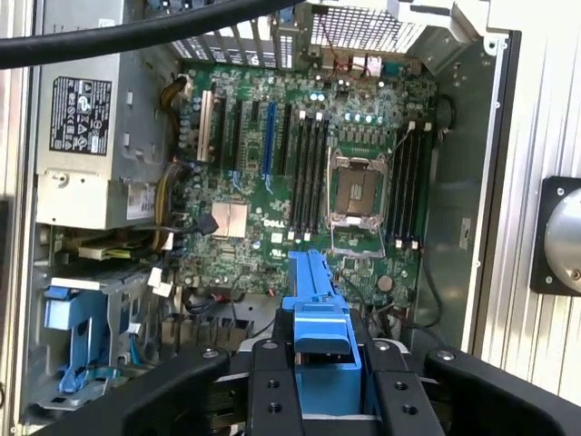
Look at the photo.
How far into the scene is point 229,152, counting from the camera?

45.6 centimetres

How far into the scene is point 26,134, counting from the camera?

30.6 centimetres

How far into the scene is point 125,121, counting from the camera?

32.9 centimetres

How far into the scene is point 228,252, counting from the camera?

46.7 centimetres

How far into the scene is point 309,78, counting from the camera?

45.4 centimetres

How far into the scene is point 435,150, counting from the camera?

45.4 centimetres

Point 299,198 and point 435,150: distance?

18.4 centimetres

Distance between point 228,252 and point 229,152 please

13.0 centimetres

